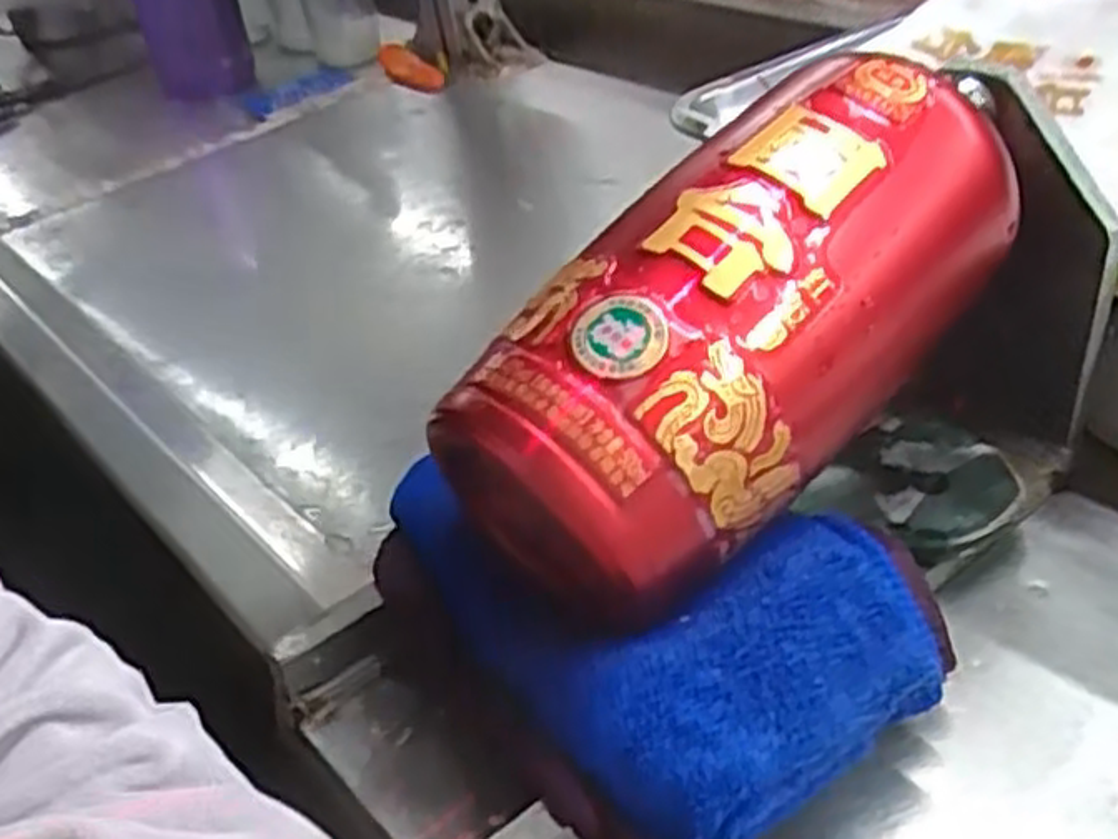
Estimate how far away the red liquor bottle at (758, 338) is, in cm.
28.5
